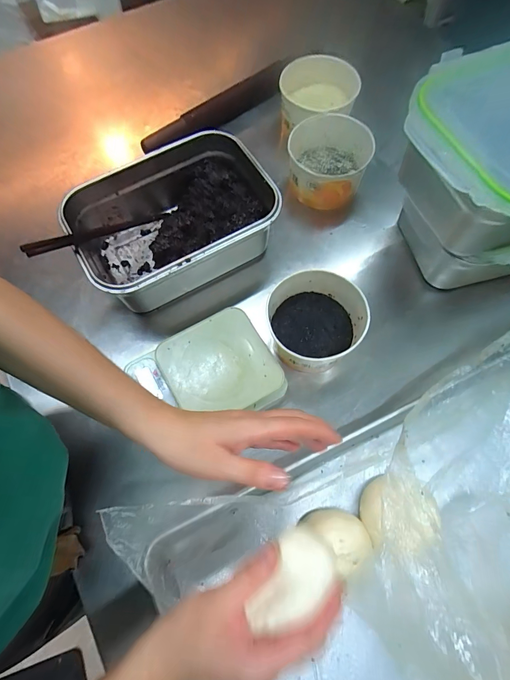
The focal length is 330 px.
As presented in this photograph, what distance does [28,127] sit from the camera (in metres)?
1.40

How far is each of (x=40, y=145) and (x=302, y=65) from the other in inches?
46.79

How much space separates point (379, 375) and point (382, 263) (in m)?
0.19

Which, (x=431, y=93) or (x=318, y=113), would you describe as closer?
(x=431, y=93)

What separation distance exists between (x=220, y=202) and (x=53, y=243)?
0.775ft

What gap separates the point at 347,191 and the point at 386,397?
328mm

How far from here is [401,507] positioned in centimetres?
30.9

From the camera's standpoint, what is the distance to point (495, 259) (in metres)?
0.42

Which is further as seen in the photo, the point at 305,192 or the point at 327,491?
the point at 305,192

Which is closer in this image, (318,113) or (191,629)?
(191,629)

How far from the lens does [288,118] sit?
0.63 m

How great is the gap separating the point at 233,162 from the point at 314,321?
28.0 centimetres

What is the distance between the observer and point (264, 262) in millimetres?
539

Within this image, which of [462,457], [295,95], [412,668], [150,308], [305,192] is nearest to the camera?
[412,668]

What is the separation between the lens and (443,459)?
1.338 feet

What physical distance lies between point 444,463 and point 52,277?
64.4 cm

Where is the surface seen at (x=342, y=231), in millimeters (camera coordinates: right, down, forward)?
(143, -166, 569)

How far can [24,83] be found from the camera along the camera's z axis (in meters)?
1.32

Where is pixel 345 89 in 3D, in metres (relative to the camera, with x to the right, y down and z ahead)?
(0.155, -0.414, 0.633)

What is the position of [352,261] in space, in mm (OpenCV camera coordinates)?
(154, -114, 539)

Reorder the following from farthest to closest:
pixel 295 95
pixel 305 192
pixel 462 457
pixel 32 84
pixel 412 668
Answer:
1. pixel 32 84
2. pixel 295 95
3. pixel 305 192
4. pixel 462 457
5. pixel 412 668

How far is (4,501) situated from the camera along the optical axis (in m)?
0.21

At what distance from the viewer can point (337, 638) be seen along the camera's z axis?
0.32 m
